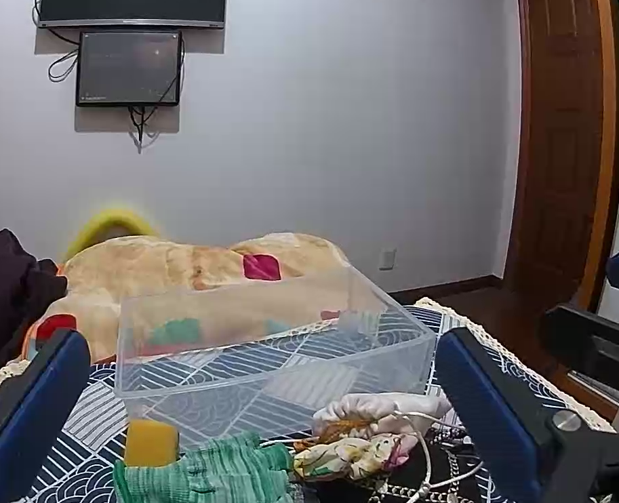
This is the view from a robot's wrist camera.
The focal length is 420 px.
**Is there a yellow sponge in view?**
yes

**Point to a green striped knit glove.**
(216, 484)

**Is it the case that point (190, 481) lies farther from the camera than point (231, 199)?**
no

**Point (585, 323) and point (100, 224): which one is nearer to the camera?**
point (585, 323)

